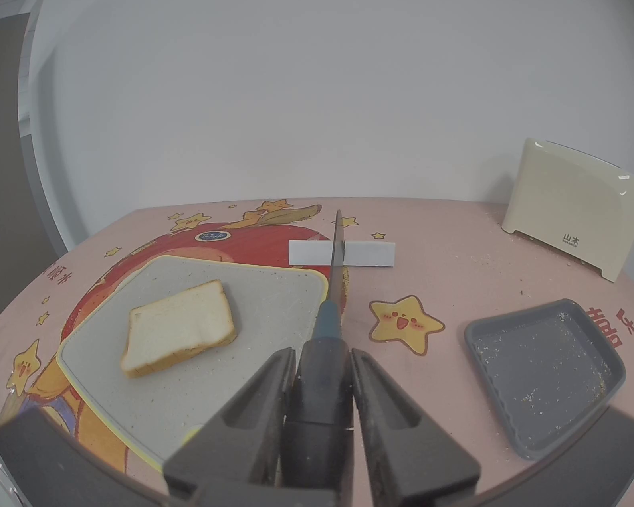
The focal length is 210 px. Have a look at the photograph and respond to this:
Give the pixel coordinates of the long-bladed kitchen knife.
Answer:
[335,260]

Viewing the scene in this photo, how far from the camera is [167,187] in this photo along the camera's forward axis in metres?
0.474

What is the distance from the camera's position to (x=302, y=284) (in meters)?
0.203

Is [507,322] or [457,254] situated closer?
[507,322]

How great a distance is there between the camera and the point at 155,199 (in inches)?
19.54

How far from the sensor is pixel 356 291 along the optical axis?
0.194m

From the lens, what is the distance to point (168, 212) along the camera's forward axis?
452mm

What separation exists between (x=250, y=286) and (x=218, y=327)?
61 millimetres

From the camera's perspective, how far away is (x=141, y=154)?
1.403 feet

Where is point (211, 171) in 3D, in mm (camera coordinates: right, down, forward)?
(-251, -192, 439)

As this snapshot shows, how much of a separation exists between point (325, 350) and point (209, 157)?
19.63 inches

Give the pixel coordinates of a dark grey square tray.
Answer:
[548, 367]

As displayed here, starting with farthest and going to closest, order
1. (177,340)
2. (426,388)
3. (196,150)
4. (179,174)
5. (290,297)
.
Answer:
(179,174) > (196,150) > (290,297) > (177,340) > (426,388)

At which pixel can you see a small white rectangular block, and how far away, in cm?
[367,254], 21.7 cm

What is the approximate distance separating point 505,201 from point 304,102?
1.678 ft

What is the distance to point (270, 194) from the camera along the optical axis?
0.453 metres

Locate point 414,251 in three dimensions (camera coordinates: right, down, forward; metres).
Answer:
(0.122, -0.002, 0.245)

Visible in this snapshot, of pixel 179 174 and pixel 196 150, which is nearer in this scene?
pixel 196 150

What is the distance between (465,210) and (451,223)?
9.2cm

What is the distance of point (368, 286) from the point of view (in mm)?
199
